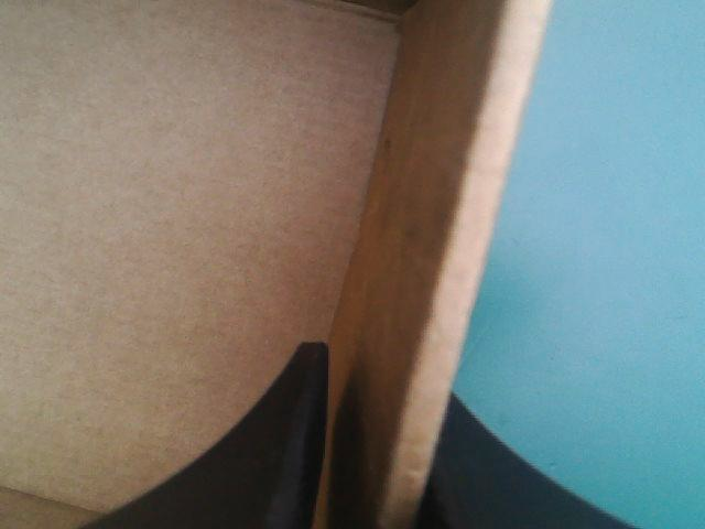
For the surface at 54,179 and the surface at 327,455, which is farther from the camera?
Farther: the surface at 54,179
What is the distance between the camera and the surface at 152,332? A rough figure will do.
Somewhere near 165 mm.
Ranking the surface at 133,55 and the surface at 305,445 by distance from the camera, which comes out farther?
That would be the surface at 133,55.
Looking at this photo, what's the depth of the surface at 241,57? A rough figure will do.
It's roughly 151 mm from the lens.
